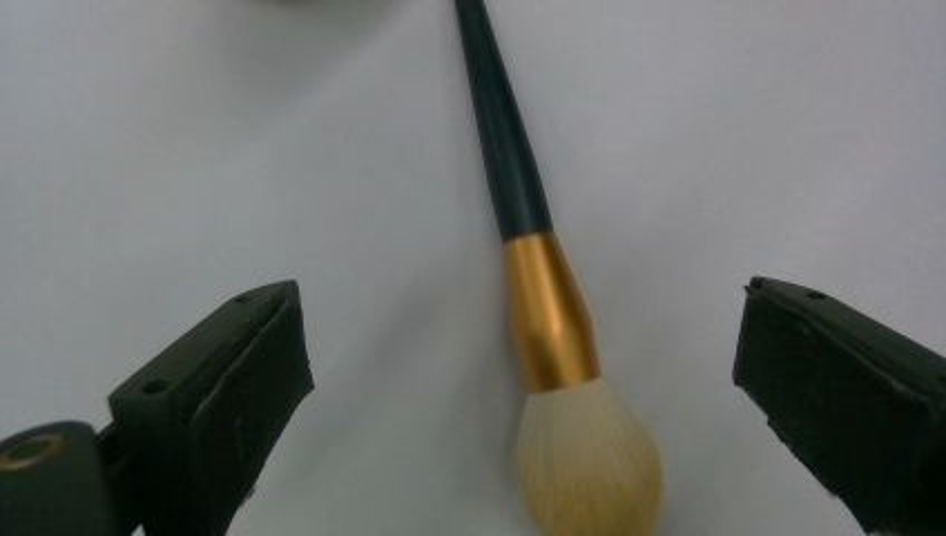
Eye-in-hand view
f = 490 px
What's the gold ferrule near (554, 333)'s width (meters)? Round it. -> 0.02
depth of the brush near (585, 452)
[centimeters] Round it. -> 13
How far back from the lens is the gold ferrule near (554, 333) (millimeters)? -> 139
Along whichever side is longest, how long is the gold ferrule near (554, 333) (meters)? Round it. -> 0.04
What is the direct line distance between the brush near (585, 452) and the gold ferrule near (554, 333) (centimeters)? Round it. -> 3
